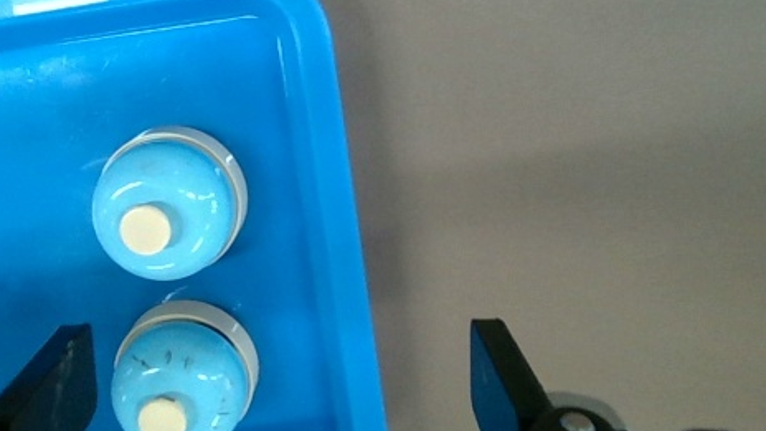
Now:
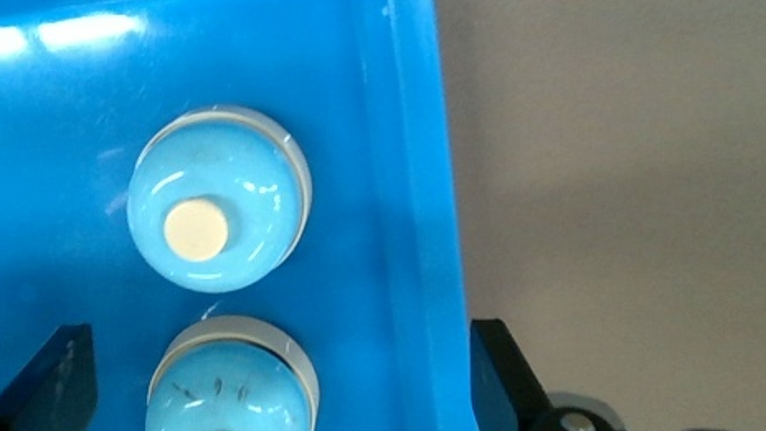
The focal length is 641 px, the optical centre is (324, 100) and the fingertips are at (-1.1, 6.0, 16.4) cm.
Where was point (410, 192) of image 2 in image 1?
[318, 197]
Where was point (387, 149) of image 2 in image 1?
[305, 160]
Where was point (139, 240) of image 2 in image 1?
[102, 238]
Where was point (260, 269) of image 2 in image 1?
[203, 260]
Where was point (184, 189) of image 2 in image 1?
[135, 197]
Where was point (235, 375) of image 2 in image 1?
[182, 347]
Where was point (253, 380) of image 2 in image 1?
[197, 351]
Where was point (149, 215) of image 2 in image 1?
[108, 218]
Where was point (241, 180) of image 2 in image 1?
[183, 190]
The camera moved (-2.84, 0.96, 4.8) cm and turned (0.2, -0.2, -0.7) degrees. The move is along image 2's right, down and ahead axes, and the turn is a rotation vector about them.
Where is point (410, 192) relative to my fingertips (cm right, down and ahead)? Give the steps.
Match in image 1: (318, 197)
Lens distortion: small
With the camera's turn undone = (318, 197) rotated by (-0.2, 0.2, 0.7) degrees = (319, 199)
Parallax in x = 319 - 410 = -91 px
Pixels from centre = 319 - 324 = -5 px
Depth = (focal length · move right - pixels from centre · move ahead) / parallax = (641 · (-2.84) - (-5) · 4.8) / (-91) = (-1820.44 - (-24)) / (-91) = -1796.44 / (-91) = 19.7 cm
Right of the camera = (x - centre x) · depth / focal length = (410 - 324) · 19.7 / 641 = 2.6 cm
Down from the camera = (y - centre y) · depth / focal length = (192 - 100) · 19.7 / 641 = 2.8 cm
Offset = (right, down, depth) - fingertips = (2.6, 2.8, 19.7) - (-1.1, 6.0, 16.4) = (3.7, -3.2, 3.3) cm
Between the fingers? no
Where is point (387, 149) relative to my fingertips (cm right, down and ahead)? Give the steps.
Match in image 1: (305, 160)
Lens distortion: small
With the camera's turn undone = (305, 160) rotated by (-0.2, 0.2, 0.7) degrees = (306, 162)
Parallax in x = 306 - 387 = -81 px
Pixels from centre = 306 - 324 = -18 px
Depth = (focal length · move right - pixels from centre · move ahead) / parallax = (641 · (-2.84) - (-18) · 4.8) / (-81) = (-1820.44 - (-86.4)) / (-81) = -1734.04 / (-81) = 21.4 cm
Right of the camera = (x - centre x) · depth / focal length = (387 - 324) · 21.4 / 641 = 2.1 cm
Down from the camera = (y - centre y) · depth / focal length = (149 - 100) · 21.4 / 641 = 1.6 cm
Offset = (right, down, depth) - fingertips = (2.1, 1.6, 21.4) - (-1.1, 6.0, 16.4) = (3.2, -4.4, 5.0) cm
Between the fingers? no
